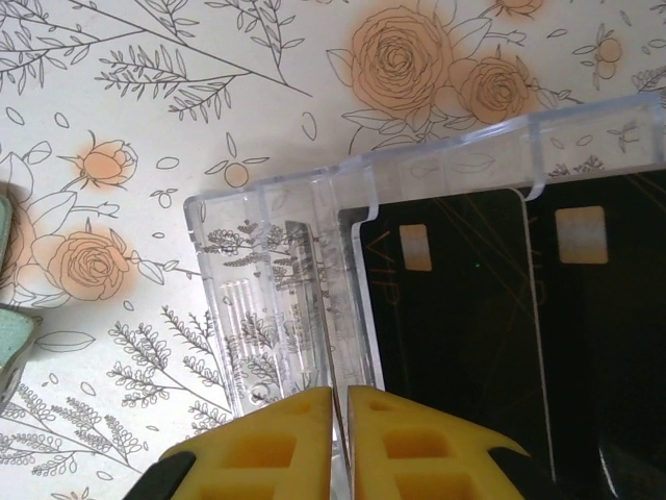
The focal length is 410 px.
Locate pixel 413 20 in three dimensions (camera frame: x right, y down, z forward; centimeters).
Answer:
(3.0, -8.9, 15.7)

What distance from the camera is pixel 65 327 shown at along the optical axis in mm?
154

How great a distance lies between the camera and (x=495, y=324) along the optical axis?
0.266ft

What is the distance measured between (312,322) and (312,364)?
0.017 metres

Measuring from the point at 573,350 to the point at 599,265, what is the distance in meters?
0.019

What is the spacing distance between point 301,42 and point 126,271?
0.110m

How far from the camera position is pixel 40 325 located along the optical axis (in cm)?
15.3

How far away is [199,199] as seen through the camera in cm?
15.5

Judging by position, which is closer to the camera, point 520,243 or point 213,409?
point 520,243

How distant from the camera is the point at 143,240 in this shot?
15.4cm

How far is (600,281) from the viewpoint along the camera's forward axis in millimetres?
76

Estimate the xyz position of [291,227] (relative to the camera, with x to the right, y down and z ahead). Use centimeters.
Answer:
(-1.7, -0.9, 16.0)

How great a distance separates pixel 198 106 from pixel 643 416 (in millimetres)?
157

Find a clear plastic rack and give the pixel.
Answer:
[271,302]

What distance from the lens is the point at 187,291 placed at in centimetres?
15.8

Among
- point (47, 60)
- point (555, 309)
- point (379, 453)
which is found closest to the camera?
point (379, 453)

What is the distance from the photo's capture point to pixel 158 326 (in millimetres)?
158

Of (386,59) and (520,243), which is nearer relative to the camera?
(520,243)
